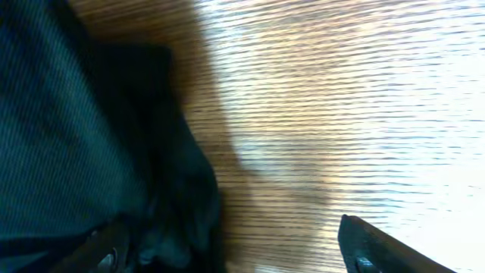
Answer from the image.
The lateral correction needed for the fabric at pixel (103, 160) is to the left.
